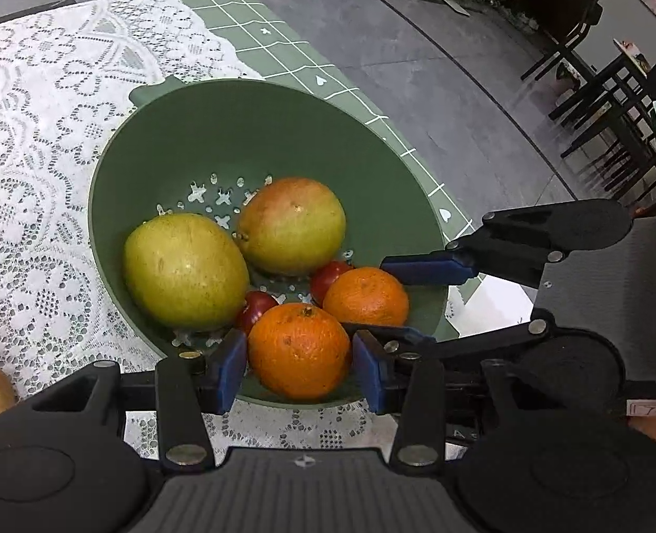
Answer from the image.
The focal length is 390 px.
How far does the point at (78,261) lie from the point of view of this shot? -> I'd say 20.7 cm.
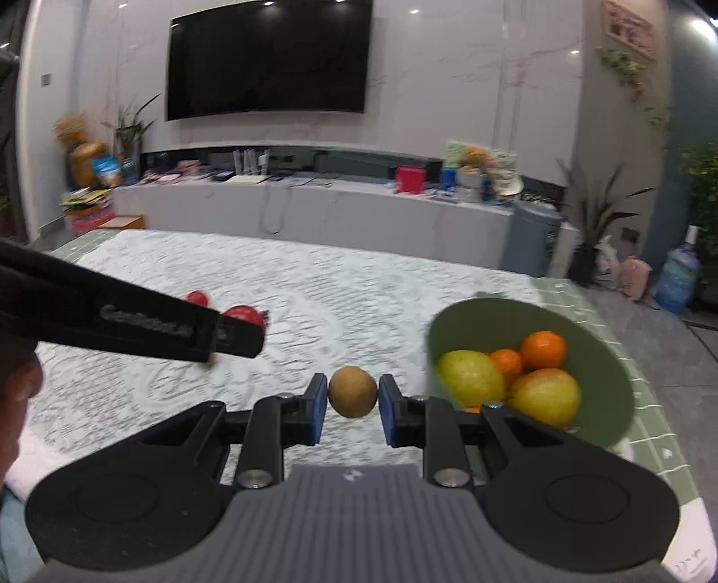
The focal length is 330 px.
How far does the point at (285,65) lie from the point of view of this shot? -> I'd say 142.7 cm.
